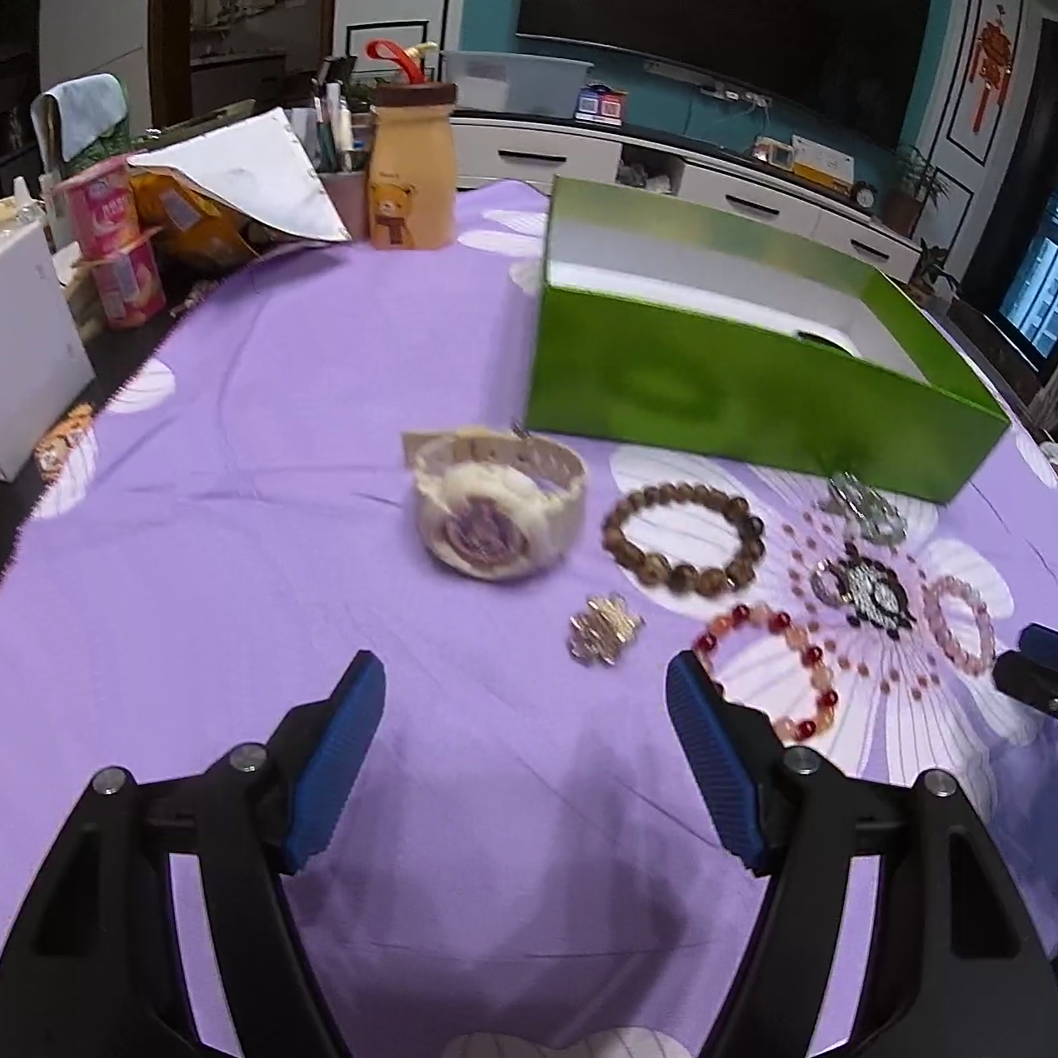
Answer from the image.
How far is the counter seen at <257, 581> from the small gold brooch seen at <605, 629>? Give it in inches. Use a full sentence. The distance of the counter seen at <257, 581> from the small gold brooch seen at <605, 629> is about 4.8 inches.
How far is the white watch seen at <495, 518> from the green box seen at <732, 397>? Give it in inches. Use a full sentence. The distance of the white watch seen at <495, 518> from the green box seen at <732, 397> is about 4.8 inches.
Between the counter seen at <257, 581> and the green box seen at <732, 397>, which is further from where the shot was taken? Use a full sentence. Checking the green box seen at <732, 397> against the counter seen at <257, 581>, the farther from the camera turns out to be the green box.
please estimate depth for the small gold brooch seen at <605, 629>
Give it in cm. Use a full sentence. The depth of the small gold brooch seen at <605, 629> is 15.9 centimeters.
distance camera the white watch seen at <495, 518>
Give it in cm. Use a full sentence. Measured from the camera, the white watch seen at <495, 518> is 15.8 centimeters away.
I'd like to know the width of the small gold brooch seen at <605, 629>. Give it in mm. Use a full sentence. Side to side, the width of the small gold brooch seen at <605, 629> is about 25 millimeters.
